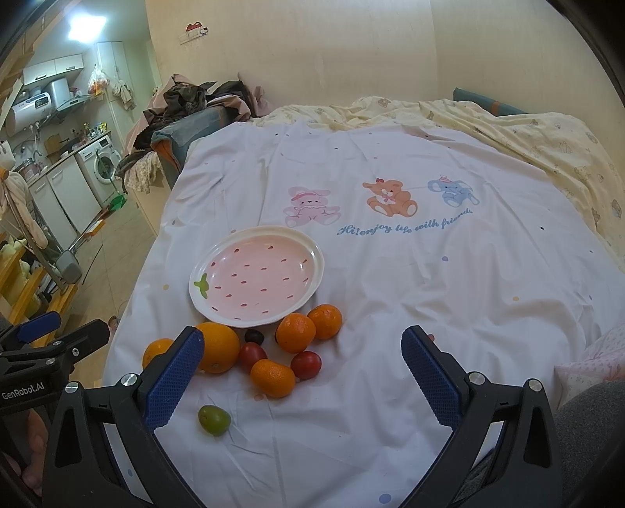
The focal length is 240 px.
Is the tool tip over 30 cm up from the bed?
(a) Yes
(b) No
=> (b) No
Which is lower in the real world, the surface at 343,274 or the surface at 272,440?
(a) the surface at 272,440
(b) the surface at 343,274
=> (b) the surface at 343,274
